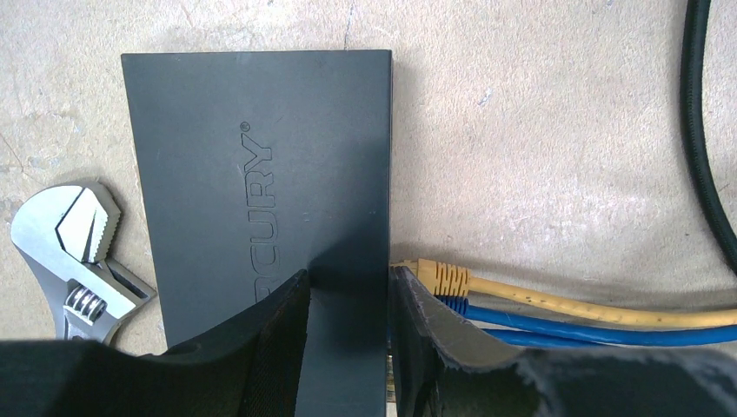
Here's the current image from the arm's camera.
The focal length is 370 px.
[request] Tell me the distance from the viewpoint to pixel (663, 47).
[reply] 139mm
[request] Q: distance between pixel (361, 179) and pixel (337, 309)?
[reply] 55mm
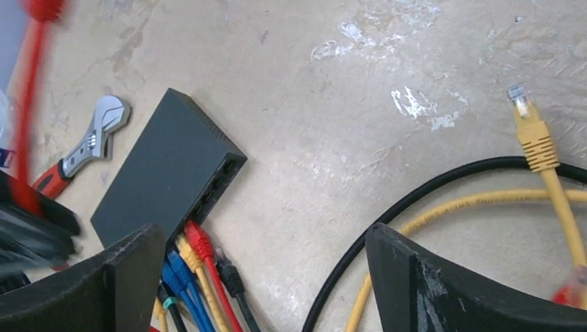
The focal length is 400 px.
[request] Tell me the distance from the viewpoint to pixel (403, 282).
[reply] 112mm
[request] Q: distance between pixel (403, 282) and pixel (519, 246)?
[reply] 134mm
